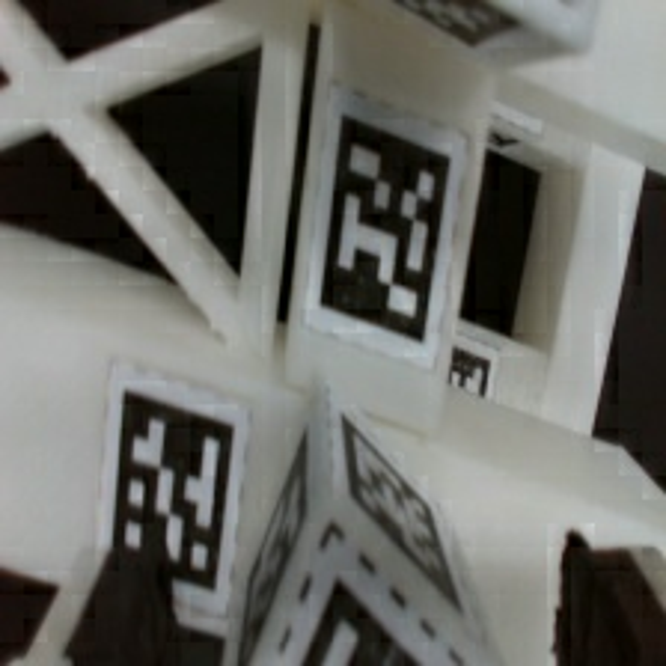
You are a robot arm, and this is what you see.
<question>Which one is deeper in the image, the spot at pixel (x=569, y=209) or the spot at pixel (x=22, y=277)?</question>
<answer>I'd go with the spot at pixel (x=569, y=209).</answer>
<question>How much distance separates the camera from the spot at pixel (x=49, y=266)? Answer in cm.</question>
<answer>That's 10 centimeters.</answer>
<question>Compute the norm of the vector from the spot at pixel (x=581, y=266) to the spot at pixel (x=49, y=266). Answer in cm.</question>
<answer>About 16 centimeters.</answer>
